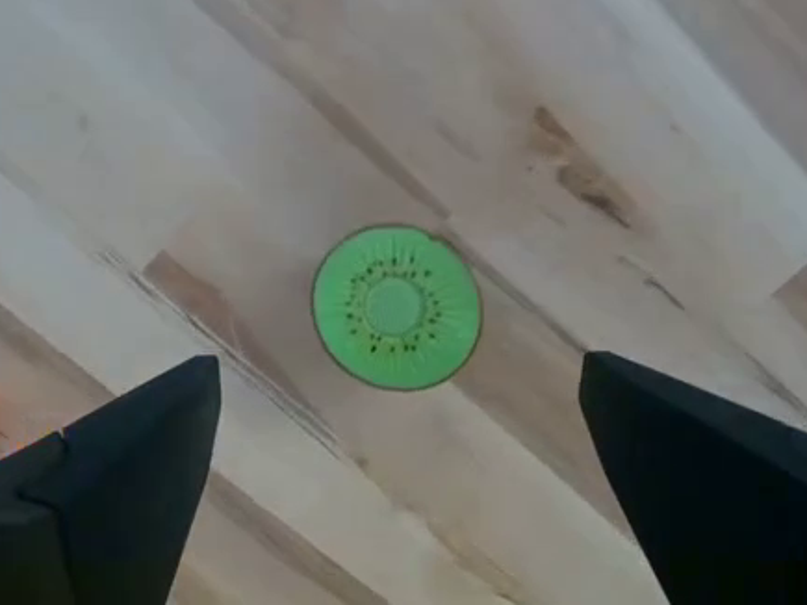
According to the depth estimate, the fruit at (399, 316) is 17.4 cm from the camera.
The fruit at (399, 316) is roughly 4.8 cm across.
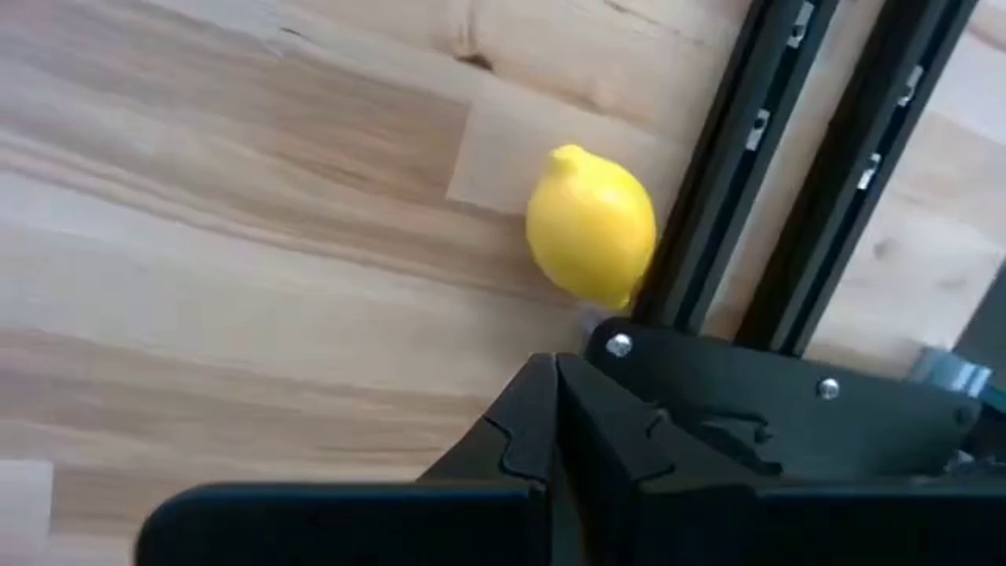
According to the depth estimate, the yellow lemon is 17.5 cm from the camera.
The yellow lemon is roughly 4.8 cm across.
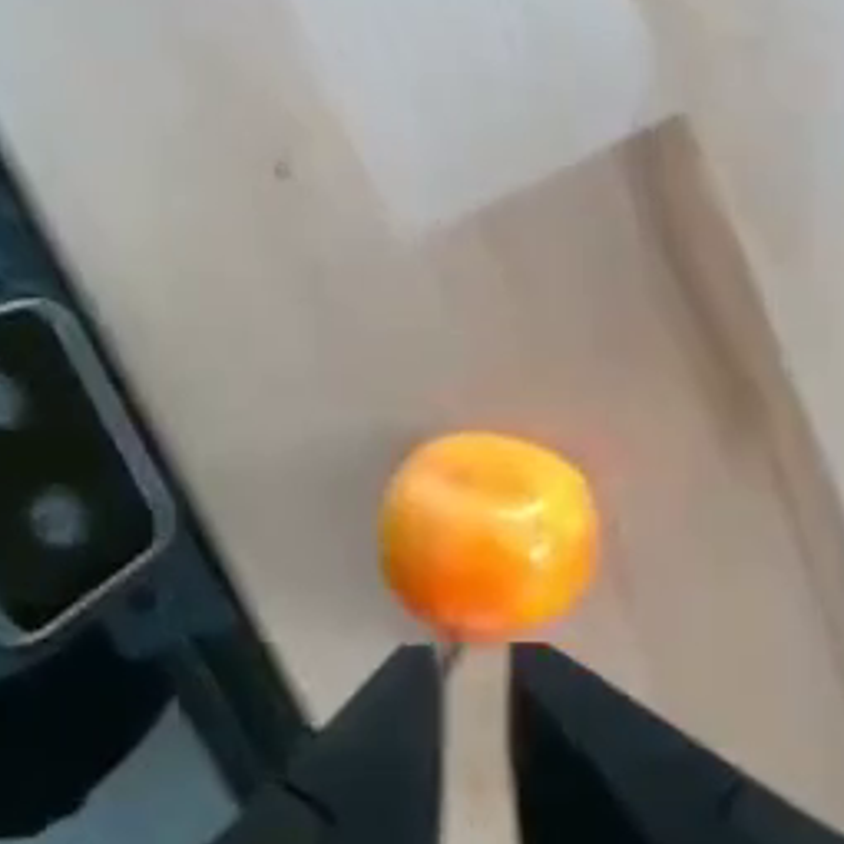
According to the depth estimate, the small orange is 14.0 cm from the camera.
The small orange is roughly 2.9 cm across.
